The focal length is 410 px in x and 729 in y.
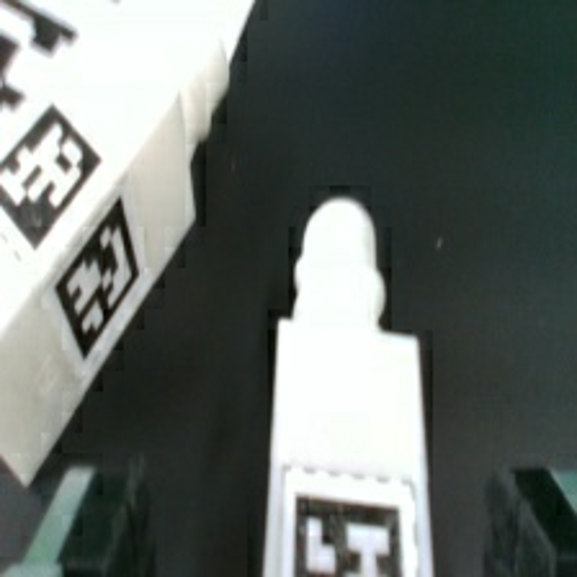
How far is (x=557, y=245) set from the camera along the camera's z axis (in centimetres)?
13.9

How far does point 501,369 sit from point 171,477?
96 millimetres

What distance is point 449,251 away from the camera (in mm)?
136

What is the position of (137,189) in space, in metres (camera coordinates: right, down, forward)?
(-0.040, -0.014, 0.106)

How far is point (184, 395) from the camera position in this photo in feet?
0.372

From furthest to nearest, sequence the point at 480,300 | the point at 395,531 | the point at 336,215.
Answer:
the point at 480,300 → the point at 336,215 → the point at 395,531

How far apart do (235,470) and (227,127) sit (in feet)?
0.237

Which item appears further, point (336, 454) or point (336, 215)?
point (336, 215)

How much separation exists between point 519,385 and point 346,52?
9.4 centimetres

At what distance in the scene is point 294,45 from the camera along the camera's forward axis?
0.542ft

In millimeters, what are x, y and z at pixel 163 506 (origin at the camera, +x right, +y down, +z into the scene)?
(-33, 32, 104)

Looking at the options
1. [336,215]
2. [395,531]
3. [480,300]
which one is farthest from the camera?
[480,300]

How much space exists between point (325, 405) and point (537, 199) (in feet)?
0.353

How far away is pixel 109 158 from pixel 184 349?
3.6cm

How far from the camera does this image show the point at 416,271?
0.433 ft

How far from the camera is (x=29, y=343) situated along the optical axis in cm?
9.1

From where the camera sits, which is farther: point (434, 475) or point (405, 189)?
point (405, 189)

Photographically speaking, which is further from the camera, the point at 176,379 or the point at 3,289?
the point at 176,379

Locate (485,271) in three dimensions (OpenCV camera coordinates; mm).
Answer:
(63, -2, 134)

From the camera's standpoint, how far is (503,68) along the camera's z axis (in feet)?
0.550

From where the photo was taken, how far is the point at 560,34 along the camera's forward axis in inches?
6.99

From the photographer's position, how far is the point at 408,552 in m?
0.072

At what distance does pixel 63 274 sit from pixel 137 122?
28mm
